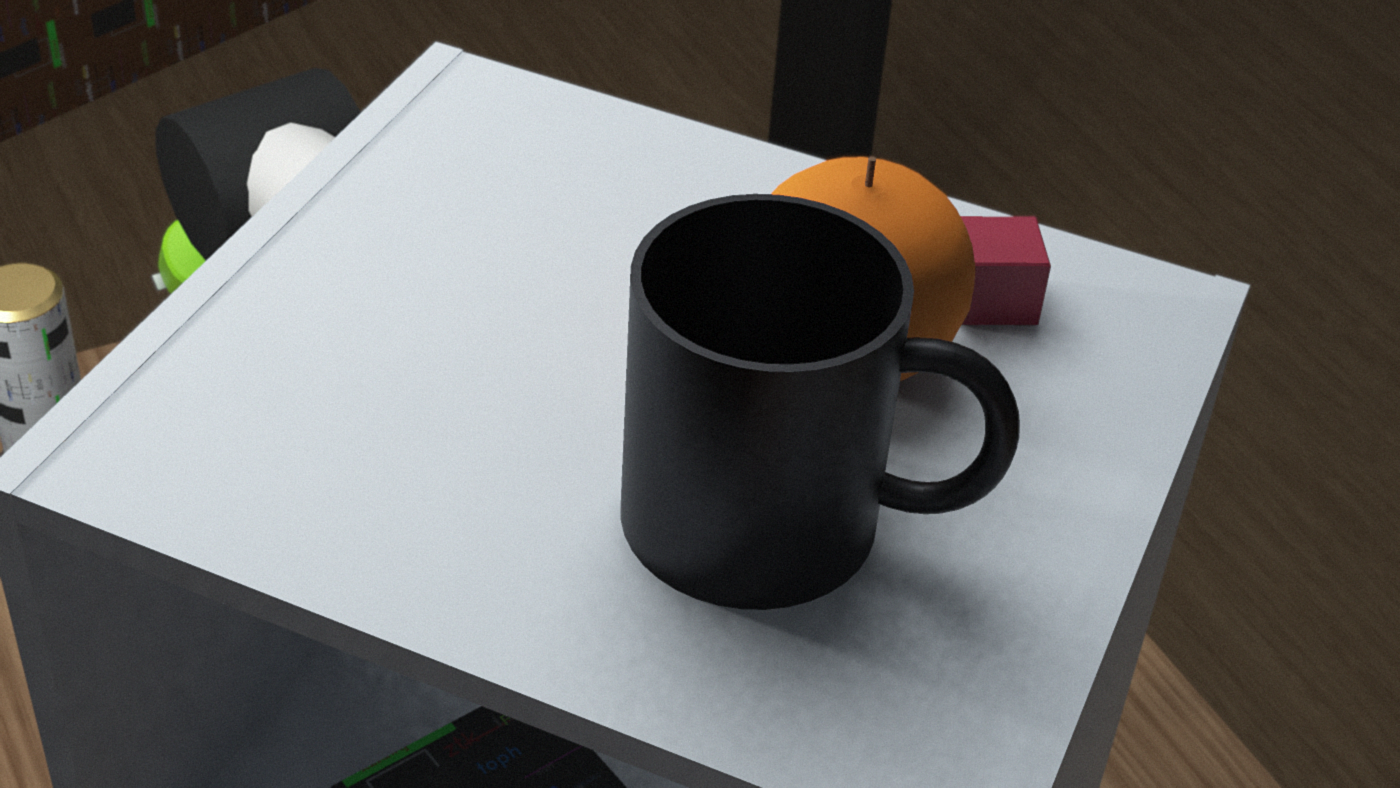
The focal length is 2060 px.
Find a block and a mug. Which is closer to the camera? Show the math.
Block: at (1007, 270), depth: about 70.2 cm
Mug: at (778, 439), depth: about 56.6 cm
Comparison: 56.6 < 70.2
Closer: mug
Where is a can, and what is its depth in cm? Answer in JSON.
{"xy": [32, 348], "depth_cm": 119.7}
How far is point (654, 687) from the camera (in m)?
0.59
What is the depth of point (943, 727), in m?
0.58
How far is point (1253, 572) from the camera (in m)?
2.78
